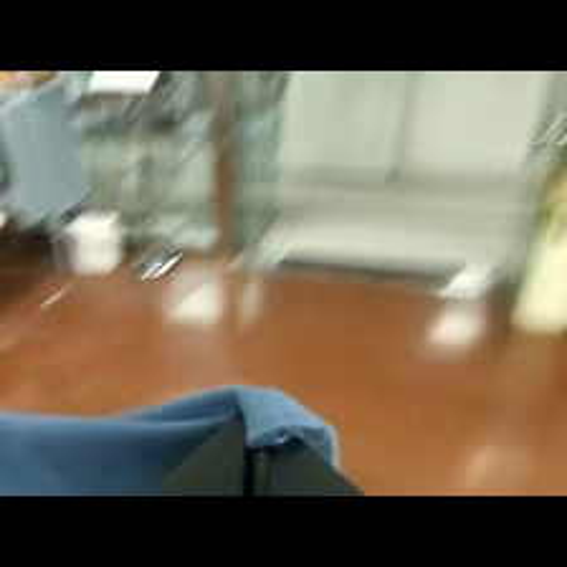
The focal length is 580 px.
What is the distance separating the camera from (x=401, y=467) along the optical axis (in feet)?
3.117

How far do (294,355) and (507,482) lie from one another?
1.530ft

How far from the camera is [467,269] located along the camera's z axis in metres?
1.567

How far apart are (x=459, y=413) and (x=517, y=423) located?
0.098 metres

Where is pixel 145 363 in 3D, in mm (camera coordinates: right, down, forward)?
(-209, 100, 1207)

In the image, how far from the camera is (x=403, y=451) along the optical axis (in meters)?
0.978

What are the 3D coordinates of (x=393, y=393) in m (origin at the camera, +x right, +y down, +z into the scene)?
(0.281, 0.150, 1.108)

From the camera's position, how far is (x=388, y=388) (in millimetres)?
1122

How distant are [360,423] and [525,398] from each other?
12.91 inches

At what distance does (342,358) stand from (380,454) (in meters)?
0.275

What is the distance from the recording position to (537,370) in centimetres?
116.5

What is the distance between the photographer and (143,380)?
1154 millimetres

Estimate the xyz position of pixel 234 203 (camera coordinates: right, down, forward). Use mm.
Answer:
(-36, -332, 1729)

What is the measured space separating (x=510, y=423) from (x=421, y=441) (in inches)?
6.87

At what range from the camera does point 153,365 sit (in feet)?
3.934

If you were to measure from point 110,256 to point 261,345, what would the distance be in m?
0.630

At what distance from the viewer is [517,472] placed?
94.2 cm

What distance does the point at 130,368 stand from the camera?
47.01 inches
